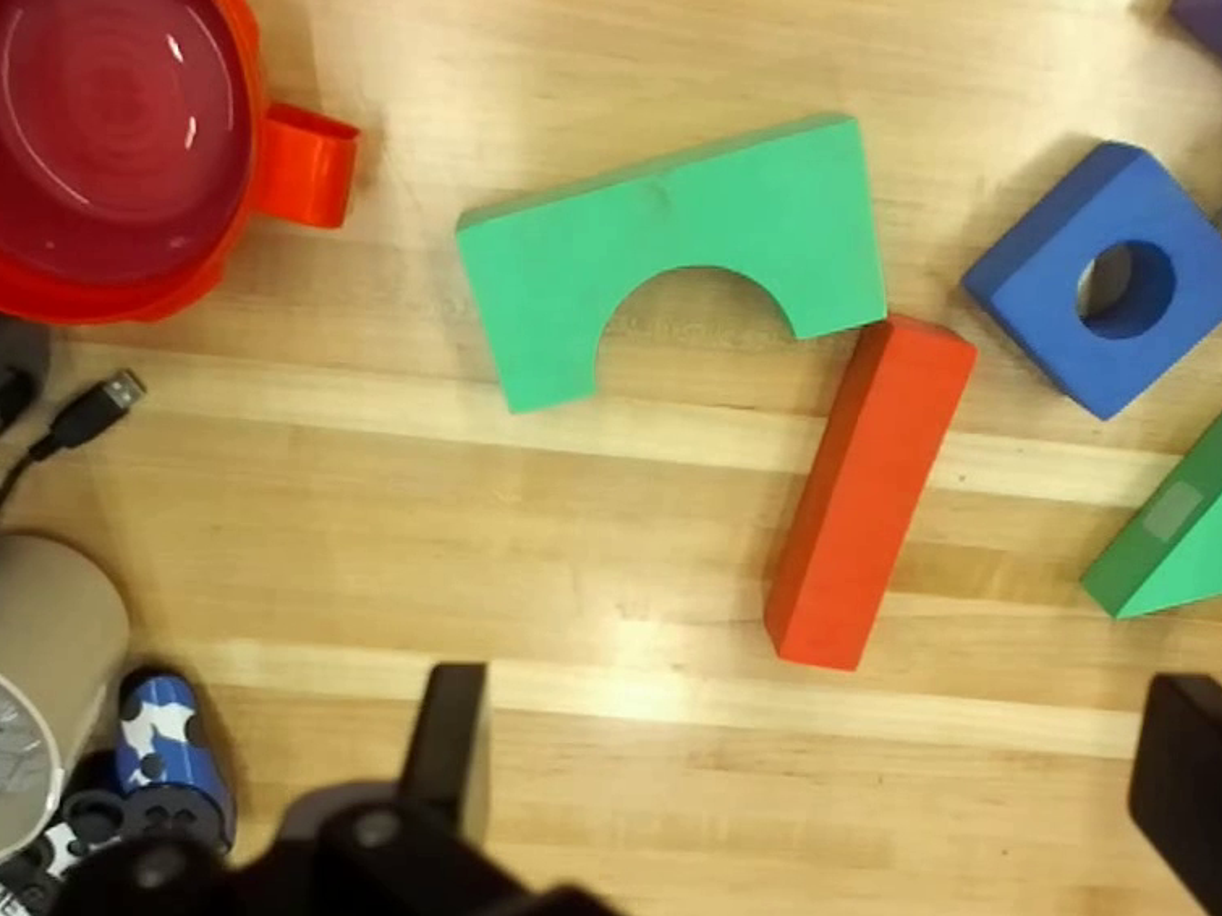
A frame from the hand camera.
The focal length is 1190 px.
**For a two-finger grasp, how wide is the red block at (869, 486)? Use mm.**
47

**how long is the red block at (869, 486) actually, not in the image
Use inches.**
5.9

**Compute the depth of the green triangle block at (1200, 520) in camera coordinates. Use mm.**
497

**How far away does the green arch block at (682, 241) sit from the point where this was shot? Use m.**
0.436

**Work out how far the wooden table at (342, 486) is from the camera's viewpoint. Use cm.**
50.7

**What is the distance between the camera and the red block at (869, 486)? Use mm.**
480

